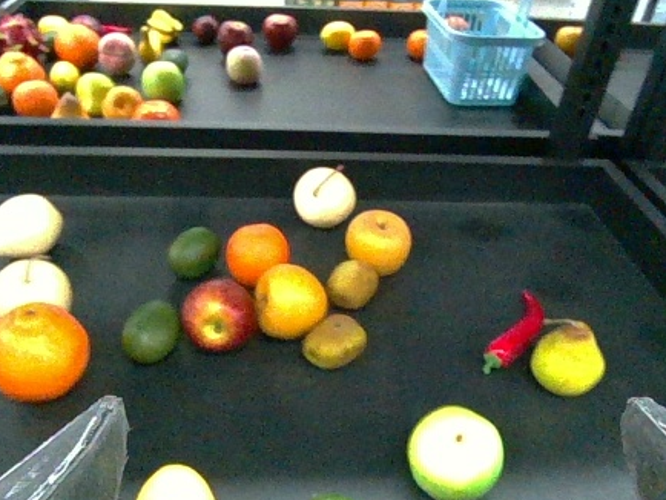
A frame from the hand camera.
**quick check: pixel (301,183) or the black shelf near (442,370) closer to cam?**
black shelf near (442,370)

**Guess how far pixel (131,94) is from the lens. (in cm) Leave out the unit.**
122

**what depth is pixel (616,0) at
(in cm) Leave out the unit.**
88

